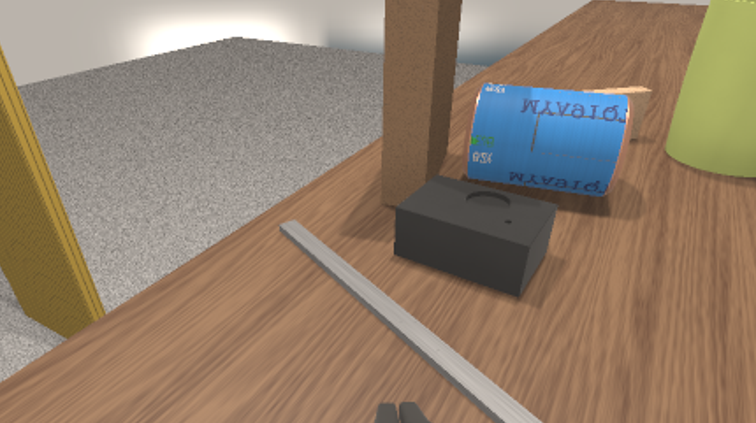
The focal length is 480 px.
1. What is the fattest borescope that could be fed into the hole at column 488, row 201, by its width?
~28 millimetres
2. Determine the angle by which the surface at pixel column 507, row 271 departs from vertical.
~0°
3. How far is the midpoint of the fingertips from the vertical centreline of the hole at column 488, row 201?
~177 millimetres
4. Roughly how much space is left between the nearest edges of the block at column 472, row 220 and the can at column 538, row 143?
~50 millimetres
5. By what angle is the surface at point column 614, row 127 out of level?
~49°
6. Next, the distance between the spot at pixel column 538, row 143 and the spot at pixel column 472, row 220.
~109 millimetres
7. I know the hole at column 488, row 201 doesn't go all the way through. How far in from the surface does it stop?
~3 millimetres
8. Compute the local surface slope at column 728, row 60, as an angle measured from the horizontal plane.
~89°
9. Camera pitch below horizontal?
~29°
